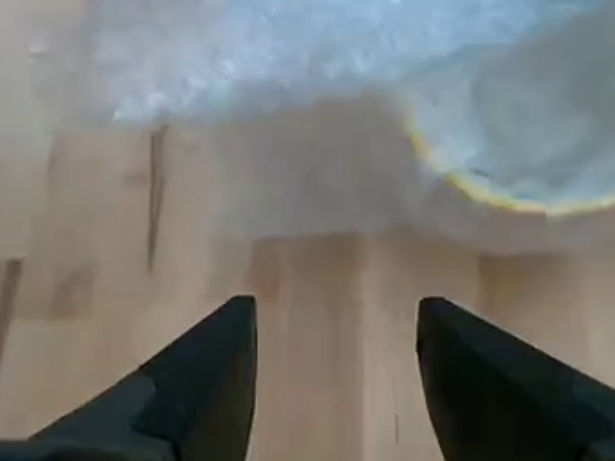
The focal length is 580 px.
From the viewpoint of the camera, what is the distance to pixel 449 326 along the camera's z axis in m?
0.091

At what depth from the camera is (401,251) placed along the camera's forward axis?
0.848 ft

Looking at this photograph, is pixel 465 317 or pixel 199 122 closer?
pixel 465 317

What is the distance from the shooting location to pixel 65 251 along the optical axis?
277 mm

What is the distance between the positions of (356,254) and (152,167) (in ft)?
0.369

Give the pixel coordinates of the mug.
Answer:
(572, 88)

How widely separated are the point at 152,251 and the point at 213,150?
2.31 inches

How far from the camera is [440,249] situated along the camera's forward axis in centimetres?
25.7

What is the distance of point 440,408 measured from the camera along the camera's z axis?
9.4 cm

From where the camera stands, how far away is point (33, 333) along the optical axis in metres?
0.262

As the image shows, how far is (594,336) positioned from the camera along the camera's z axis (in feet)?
0.774

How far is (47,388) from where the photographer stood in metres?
0.251

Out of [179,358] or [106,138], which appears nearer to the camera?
[179,358]

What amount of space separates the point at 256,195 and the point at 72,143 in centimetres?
10.6

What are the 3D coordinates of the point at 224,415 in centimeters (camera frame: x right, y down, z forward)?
(-1.1, 2.4, 7.5)

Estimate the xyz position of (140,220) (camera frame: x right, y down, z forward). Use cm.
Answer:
(-8.1, -0.5, 27.9)

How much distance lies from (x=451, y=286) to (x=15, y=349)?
0.649ft
